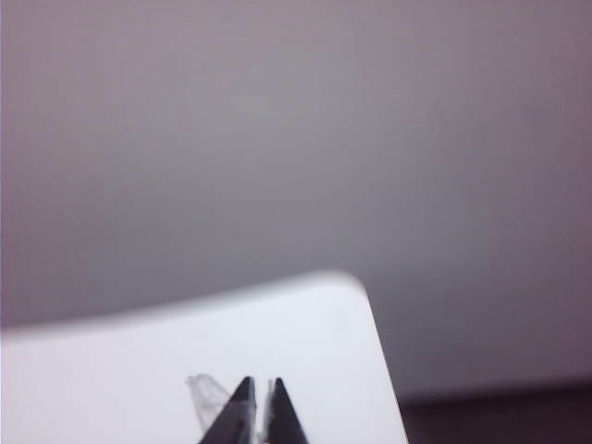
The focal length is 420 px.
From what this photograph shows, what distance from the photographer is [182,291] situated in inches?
35.11

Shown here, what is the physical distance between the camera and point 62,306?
897 millimetres

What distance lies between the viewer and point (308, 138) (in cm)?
72.9

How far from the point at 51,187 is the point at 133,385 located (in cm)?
49.0

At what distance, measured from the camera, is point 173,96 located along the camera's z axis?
2.250 feet

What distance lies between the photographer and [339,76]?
0.680 m

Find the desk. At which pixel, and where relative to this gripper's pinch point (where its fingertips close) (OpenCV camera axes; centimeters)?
(112, 371), offset (-18.9, 12.1, 34.8)

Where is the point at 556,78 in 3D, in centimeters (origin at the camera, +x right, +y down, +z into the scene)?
(41.9, -23.4, 69.3)

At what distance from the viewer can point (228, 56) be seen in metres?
0.659

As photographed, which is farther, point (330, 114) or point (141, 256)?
point (141, 256)

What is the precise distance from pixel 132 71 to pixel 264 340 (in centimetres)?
47.7

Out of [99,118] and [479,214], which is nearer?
[99,118]

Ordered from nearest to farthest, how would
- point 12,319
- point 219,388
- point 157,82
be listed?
point 219,388, point 157,82, point 12,319

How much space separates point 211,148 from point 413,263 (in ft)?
1.534

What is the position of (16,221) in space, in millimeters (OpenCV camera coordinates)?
(-533, 2, 789)

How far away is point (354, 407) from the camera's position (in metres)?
0.370

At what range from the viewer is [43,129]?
0.703m

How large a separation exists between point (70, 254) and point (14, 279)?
0.466 feet
